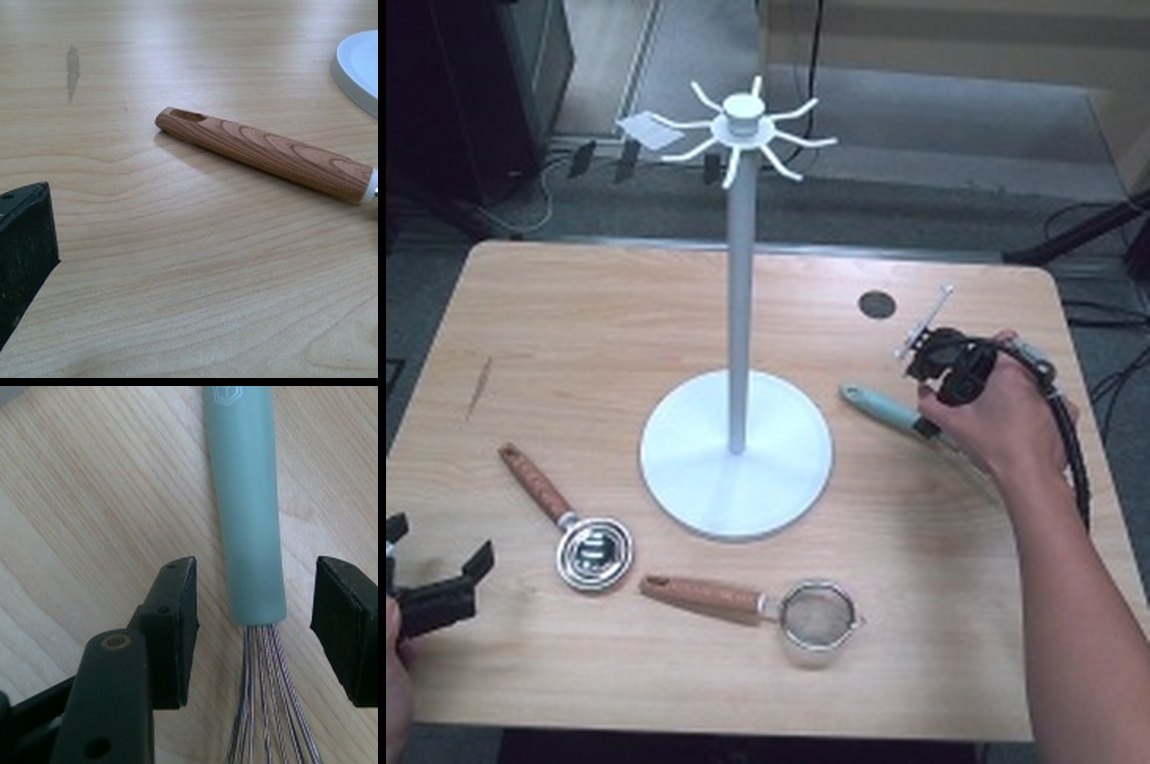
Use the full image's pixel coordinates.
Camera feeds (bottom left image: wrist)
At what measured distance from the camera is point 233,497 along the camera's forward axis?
0.121 meters

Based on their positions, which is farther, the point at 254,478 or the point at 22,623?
the point at 22,623

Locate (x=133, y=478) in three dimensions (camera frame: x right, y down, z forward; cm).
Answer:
(-2.2, -3.9, 14.1)

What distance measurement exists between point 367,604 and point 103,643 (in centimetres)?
5.7

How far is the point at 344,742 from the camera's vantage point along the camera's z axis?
0.156 m

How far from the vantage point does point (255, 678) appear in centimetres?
14.2

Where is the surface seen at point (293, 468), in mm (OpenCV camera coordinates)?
(44, -45, 139)

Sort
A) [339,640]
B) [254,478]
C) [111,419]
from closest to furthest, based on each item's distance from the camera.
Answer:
[339,640] → [254,478] → [111,419]

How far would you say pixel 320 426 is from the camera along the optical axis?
136mm

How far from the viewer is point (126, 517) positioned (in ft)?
0.471

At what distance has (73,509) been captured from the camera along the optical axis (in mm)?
144

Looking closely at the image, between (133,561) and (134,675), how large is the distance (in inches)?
3.44

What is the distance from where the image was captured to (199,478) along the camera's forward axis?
140 mm

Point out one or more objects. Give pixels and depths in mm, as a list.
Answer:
- whisk [244,504]: 120 mm

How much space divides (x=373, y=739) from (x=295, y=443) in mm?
144

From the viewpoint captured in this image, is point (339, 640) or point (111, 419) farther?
point (111, 419)

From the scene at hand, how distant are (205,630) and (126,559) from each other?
45 mm

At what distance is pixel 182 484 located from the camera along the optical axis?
141 mm
